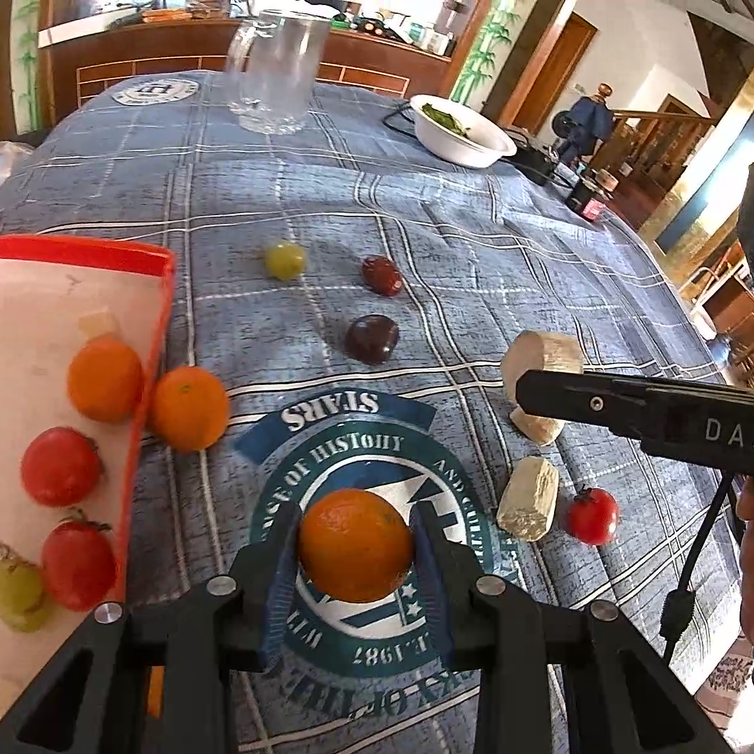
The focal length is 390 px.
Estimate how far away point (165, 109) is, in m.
0.319
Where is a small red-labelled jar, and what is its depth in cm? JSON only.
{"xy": [588, 199], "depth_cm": 45.1}
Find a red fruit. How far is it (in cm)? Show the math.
Location: (382, 275)
Edge pixels: (361, 276), (401, 276)
Span in the image = 401 - 361 = 40 px
Real span ≈ 2.5 cm
Depth = focal length × real span / span in the image = 390 × 2.5 / 40 = 24.4 cm
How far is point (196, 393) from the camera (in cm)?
14.8
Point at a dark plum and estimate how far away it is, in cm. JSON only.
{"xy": [371, 338], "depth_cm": 19.8}
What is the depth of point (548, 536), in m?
0.186
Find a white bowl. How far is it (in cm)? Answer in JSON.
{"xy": [463, 129], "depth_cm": 41.3}
